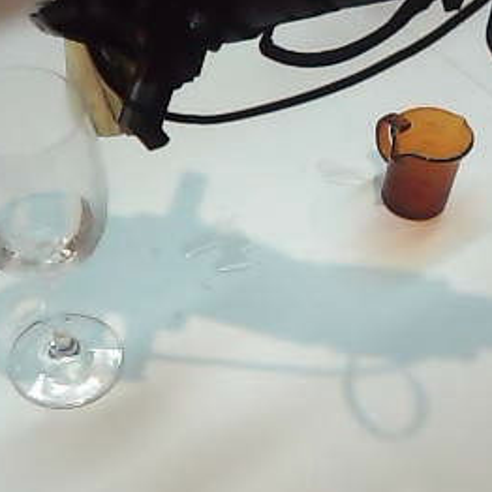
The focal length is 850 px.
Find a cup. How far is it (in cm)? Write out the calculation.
Position in the image: (423, 141)
Opposite edges: (424, 107), (424, 218)
Span in the image = 218 - 107 = 111 px
True span ≈ 8.0 cm
Distance = focal length · true span / span in the image = 850 · 8.0 / 111 = 61.3 cm
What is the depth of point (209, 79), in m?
0.736
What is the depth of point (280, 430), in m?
0.537
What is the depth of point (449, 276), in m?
0.616
